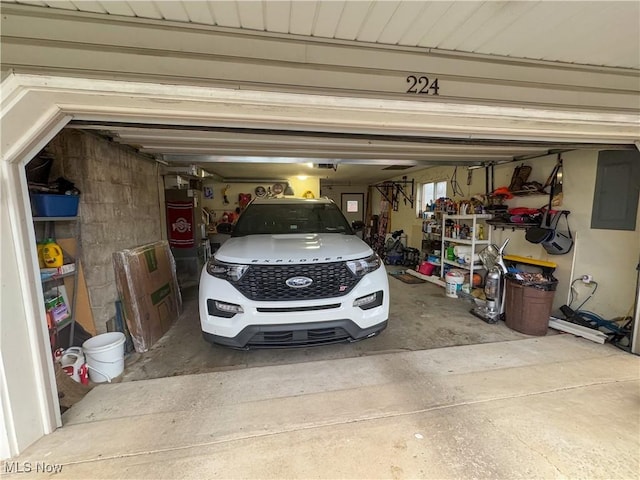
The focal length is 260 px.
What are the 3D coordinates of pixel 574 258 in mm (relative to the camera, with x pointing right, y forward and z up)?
(3169, 3289, -230)

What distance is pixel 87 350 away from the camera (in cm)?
214

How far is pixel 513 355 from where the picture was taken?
97.8 inches

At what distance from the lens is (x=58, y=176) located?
2338 millimetres

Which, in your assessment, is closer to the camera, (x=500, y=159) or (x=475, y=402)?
(x=475, y=402)

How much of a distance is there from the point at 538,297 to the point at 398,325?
1551 mm

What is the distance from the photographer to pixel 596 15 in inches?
51.5

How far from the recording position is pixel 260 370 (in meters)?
2.25

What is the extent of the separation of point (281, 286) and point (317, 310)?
36cm

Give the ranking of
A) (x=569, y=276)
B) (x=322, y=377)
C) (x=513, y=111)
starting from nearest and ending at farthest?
(x=513, y=111)
(x=322, y=377)
(x=569, y=276)

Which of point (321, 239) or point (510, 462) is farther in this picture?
point (321, 239)

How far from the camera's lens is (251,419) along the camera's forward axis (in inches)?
65.9

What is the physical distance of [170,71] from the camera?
4.54 feet

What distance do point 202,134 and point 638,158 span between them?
4395 millimetres

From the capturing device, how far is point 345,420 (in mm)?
1644

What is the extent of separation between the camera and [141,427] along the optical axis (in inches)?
63.9

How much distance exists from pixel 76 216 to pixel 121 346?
1199 millimetres

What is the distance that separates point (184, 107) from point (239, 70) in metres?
0.37

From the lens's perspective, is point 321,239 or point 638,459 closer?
point 638,459

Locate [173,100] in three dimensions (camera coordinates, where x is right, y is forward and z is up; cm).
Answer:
(-79, 143, 75)

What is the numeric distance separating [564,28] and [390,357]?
2517mm

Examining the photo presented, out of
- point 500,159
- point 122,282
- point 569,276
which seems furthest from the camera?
point 500,159

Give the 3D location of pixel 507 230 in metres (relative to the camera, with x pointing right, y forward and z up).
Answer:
(3.04, 4.28, 0.15)
